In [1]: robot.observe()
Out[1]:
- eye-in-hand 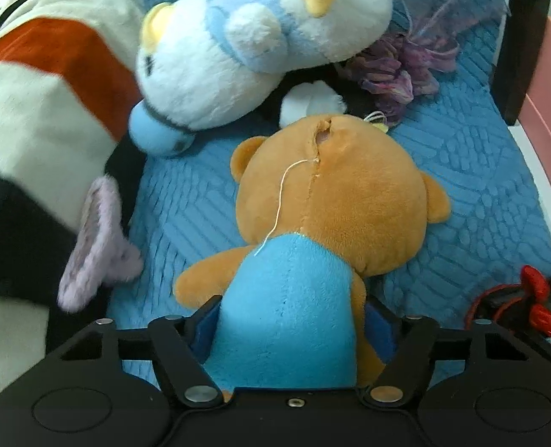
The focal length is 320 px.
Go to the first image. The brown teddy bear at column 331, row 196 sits 144 mm from the camera.
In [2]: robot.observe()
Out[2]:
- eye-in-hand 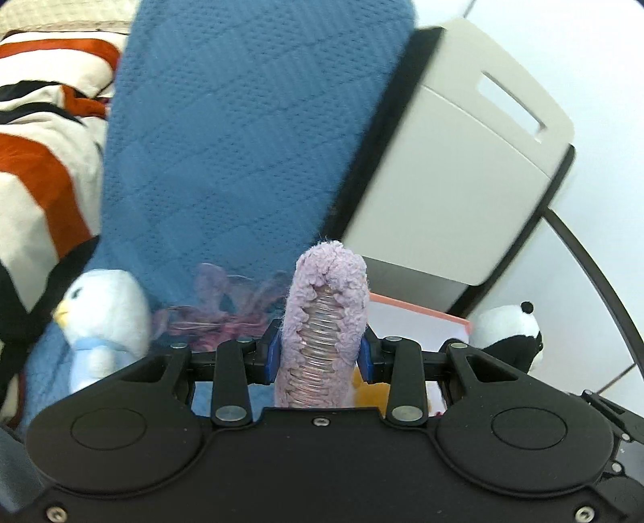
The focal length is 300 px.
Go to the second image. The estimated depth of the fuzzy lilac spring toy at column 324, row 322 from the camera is 117 mm.
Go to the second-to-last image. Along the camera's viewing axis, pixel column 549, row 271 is 177 mm out.
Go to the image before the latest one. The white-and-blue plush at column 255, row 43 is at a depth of 166 mm.
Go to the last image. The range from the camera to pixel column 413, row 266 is 475 mm.
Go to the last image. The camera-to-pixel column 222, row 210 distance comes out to 422 mm.
